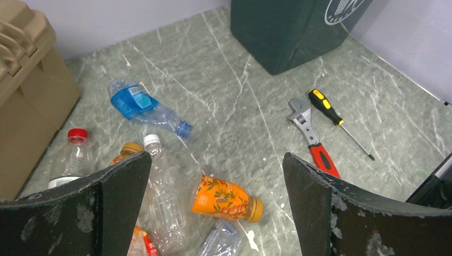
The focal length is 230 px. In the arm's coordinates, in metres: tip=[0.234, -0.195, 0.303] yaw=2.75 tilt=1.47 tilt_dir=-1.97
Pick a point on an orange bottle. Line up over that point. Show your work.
Orange bottle: pixel (223, 202)
Where the gripper would land: (208, 232)
Error right in the picture ≈ 0.021 m
Error up in the picture ≈ 0.033 m
Picture right, in the arm's axes = (cos(yaw), sin(yaw)) = (cos(2.75), sin(2.75)) = (-0.924, 0.382)
Picture up, in the arm's axes = (-sin(yaw), cos(yaw)) = (-0.382, -0.924)
Move = error right · picture right + error up · picture up = 0.021 · (-0.924, 0.382) + 0.033 · (-0.382, -0.924) = (-0.032, -0.022) m
New position = tip + move = (0.234, -0.195) + (-0.032, -0.022) = (0.202, -0.217) m
Length of the move = √((-0.032)² + (-0.022)²) = 0.039 m
Already lined up (within 0.02 m)? 0.039 ≥ 0.02, so no
